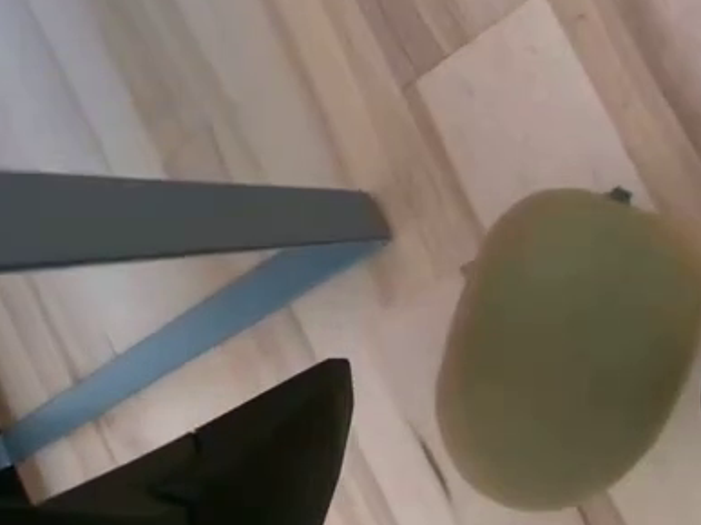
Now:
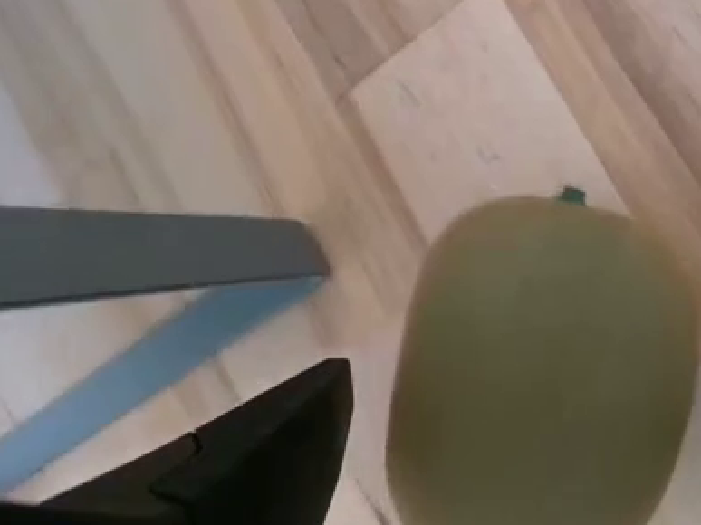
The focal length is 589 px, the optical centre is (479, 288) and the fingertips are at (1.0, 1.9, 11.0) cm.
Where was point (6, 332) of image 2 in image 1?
[111, 277]
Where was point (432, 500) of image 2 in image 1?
[472, 433]
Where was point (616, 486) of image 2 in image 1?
[618, 423]
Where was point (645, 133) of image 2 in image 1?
[669, 134]
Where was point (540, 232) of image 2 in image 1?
[587, 227]
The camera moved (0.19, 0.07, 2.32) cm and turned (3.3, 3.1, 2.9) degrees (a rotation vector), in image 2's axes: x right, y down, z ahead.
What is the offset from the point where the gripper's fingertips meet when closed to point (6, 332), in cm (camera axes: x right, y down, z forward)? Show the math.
Match in image 1: (111, 277)
Lens distortion: small
With the camera's turn undone = (111, 277) rotated by (-3.3, -3.1, -2.9) degrees = (65, 331)
Shift in x = 65 − 6 = 59 px
Pixels from centre = 65 − 479 = -414 px
Depth = (focal length × move right − pixels from centre × move ahead) ÷ shift = (589 × 0.19 − (-414) × 2.32) ÷ 59 = (111.91 − (-960.48)) ÷ 59 = 1072.39 ÷ 59 = 18.2 cm
Right of the camera ≈ -14.9 cm
Down from the camera ≈ 1.4 cm
Offset = (right, down, depth) − fingertips = (-14.9, 1.4, 18.2) − (1.0, 1.9, 11.0) = (-15.9, -0.5, 7.2) cm
Between the fingers? no
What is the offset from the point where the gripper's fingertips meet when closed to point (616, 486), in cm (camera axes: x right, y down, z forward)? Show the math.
Match in image 1: (618, 423)
Lens distortion: small
With the camera's turn undone = (618, 423) rotated by (-3.3, -3.1, -2.9) degrees = (594, 451)
Shift in y = 451 − 486 = -35 px
Pixels from centre = 451 − 288 = 163 px
Depth = (focal length × move down − pixels from centre × move ahead) ÷ shift = (589 × 0.07 − 163 × 2.32) ÷ (-35) = (41.23 − 378.16) ÷ (-35) = -336.93 ÷ (-35) = 9.6 cm
Right of the camera = (x − centre x) × depth ÷ focal length = (616 − 479) × 9.6 ÷ 589 = 2.2 cm
Down from the camera = (y − centre y) × depth ÷ focal length = (486 − 288) × 9.6 ÷ 589 = 3.2 cm
Offset = (right, down, depth) − fingertips = (2.2, 3.2, 9.6) − (1.0, 1.9, 11.0) = (1.2, 1.3, -1.4) cm
Between the fingers? yes
